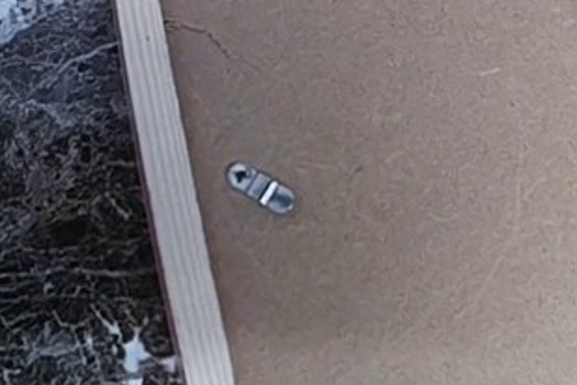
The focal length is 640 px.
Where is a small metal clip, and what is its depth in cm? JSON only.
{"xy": [249, 180], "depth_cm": 20.9}
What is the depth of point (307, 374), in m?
0.201
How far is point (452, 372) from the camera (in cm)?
19.6
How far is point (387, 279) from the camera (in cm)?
20.0
